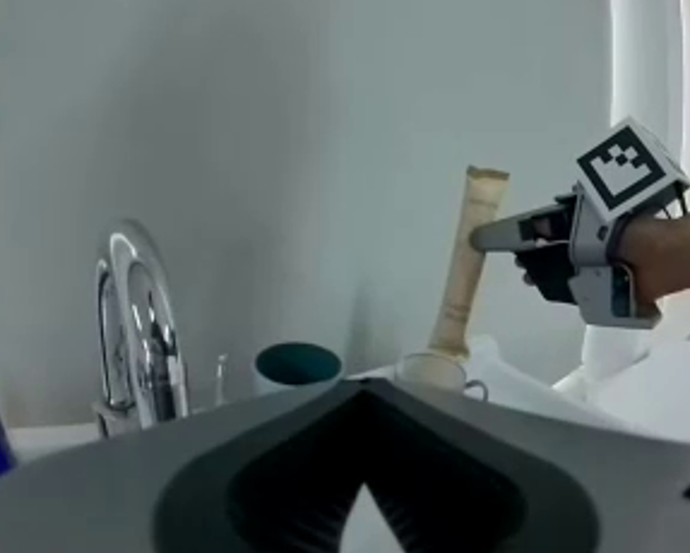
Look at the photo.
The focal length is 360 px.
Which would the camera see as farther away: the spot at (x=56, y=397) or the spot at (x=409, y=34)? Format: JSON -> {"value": "spot at (x=409, y=34)"}
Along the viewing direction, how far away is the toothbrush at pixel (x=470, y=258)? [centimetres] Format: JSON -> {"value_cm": 35.8}
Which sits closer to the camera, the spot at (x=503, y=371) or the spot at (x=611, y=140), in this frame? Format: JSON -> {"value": "spot at (x=611, y=140)"}
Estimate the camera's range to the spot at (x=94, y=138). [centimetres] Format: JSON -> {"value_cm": 35.1}
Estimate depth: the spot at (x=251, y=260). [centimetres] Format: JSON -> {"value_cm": 48.6}
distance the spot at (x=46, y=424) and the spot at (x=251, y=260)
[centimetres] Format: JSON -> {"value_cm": 36.3}
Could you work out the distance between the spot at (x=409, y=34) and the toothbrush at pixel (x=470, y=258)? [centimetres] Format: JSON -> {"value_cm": 39.7}
